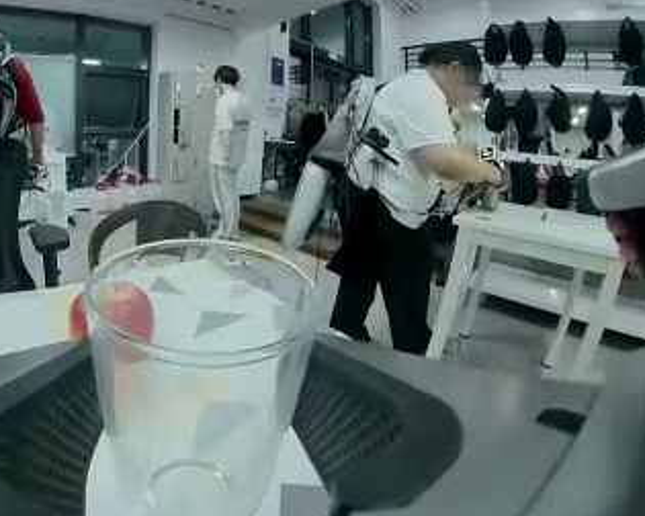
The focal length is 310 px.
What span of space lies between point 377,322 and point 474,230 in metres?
1.273

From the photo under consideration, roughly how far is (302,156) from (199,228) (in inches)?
178.02

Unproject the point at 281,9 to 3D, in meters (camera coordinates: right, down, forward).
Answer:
(-0.271, -3.123, 3.207)

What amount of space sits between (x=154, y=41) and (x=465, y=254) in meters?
4.018

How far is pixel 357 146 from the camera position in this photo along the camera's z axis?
1.143 m

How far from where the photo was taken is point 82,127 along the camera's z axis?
263.7cm

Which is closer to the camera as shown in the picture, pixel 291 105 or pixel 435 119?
pixel 435 119

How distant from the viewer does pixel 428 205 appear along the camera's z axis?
1226 mm

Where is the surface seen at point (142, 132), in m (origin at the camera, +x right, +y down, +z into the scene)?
(-2.242, -1.610, 3.269)

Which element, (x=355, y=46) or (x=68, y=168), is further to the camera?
(x=355, y=46)

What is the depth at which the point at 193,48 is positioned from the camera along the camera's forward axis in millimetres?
3226

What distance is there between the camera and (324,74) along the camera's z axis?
6.024 m

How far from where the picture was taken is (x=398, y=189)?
45.58 inches

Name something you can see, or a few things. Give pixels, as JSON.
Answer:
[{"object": "clear glass", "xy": [195, 390]}]

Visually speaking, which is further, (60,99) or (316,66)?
(316,66)

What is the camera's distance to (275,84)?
4.643m

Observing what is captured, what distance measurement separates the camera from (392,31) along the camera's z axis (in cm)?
747.5

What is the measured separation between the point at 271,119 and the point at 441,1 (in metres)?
6.423
